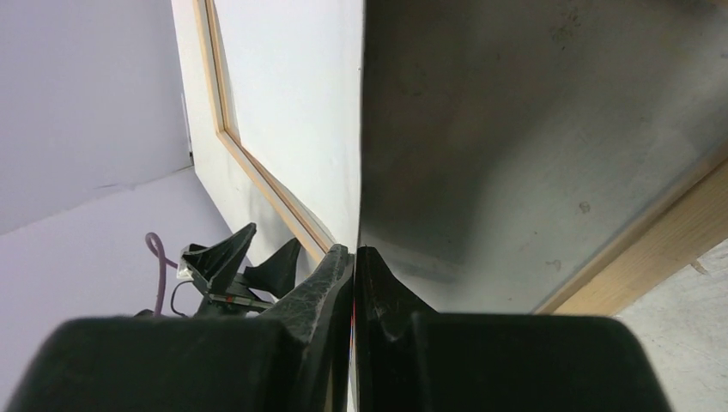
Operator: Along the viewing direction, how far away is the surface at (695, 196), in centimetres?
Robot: Around 11.8 centimetres
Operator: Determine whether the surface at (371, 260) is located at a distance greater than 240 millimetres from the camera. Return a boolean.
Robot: False
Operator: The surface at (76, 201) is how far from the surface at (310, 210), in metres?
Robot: Around 0.601 metres
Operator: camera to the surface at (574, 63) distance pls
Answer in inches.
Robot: Around 5.7 inches
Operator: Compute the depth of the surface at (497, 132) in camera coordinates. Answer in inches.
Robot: Around 7.2 inches
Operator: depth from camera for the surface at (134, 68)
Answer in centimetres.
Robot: Around 57.8 centimetres
